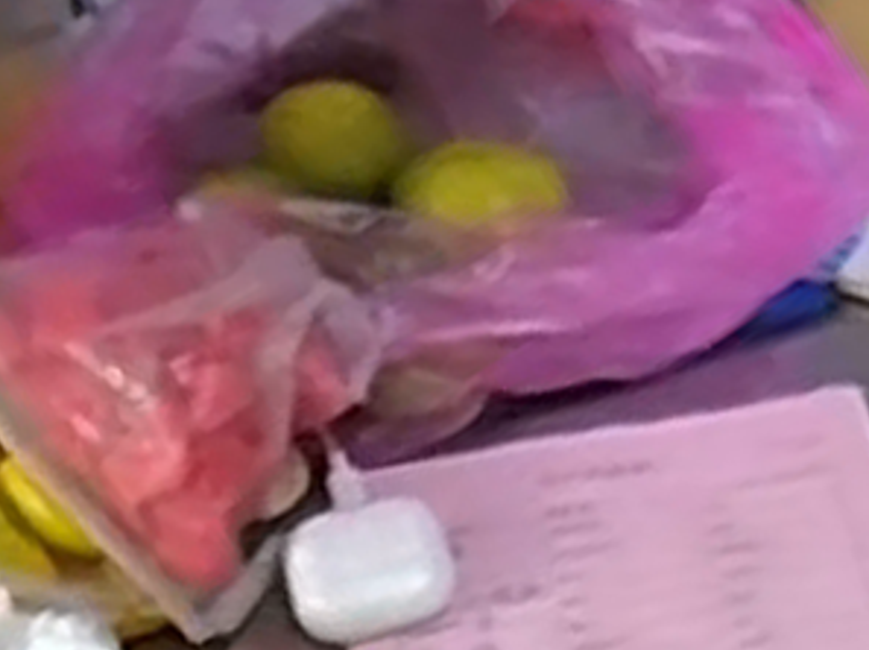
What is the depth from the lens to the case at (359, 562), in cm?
68.2
